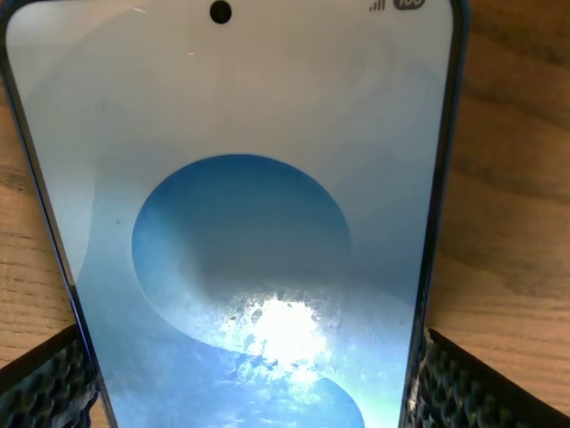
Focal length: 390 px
what depth is the surface at x=434, y=178 at
A. 3 inches
B. 7 inches
C. 2 inches
D. 4 inches
A.
Depth reading at the surface at x=36, y=352 in inches? No need to be exact.
3 inches
Give the depth of the surface at x=333, y=219 relative to the camera.
A. 9 inches
B. 4 inches
C. 6 inches
D. 3 inches
D.
Tell me how far into the scene the surface at x=221, y=316 sits, measured from the camera.
A. 1 inch
B. 2 inches
C. 3 inches
D. 6 inches
C.
How far away does the surface at x=302, y=291 sit from the point where this was shot in inches? No need to be exact.
3 inches
